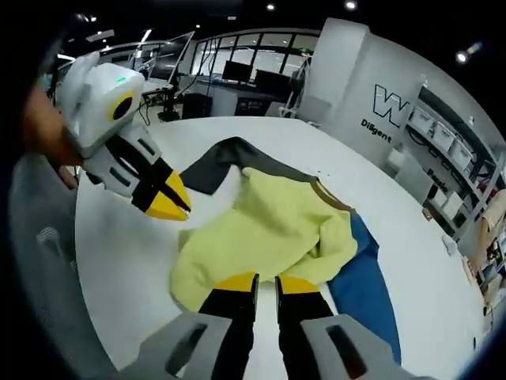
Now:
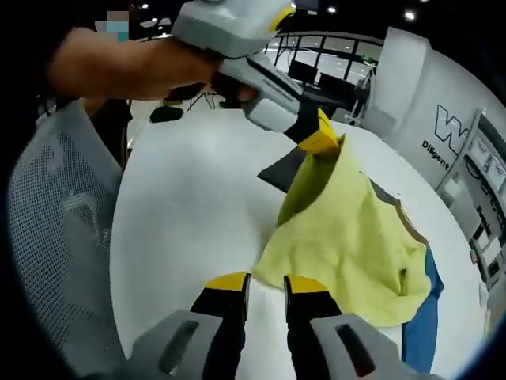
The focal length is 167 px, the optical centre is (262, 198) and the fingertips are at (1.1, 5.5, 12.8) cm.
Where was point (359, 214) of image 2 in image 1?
[271, 197]
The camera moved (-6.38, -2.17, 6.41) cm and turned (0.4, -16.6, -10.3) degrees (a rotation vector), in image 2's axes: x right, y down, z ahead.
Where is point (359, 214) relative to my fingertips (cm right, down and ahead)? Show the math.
Match in image 1: (271, 197)
Lens distortion: too large to triangulate
Depth ≈ 21.9 cm
Right of the camera ≈ 14.4 cm
Down from the camera ≈ 2.3 cm
From the fingertips = (right, down, depth) - fingertips = (14.4, 2.3, 21.9) - (1.1, 5.5, 12.8) = (13.3, -3.2, 9.1) cm
Between the fingers? no
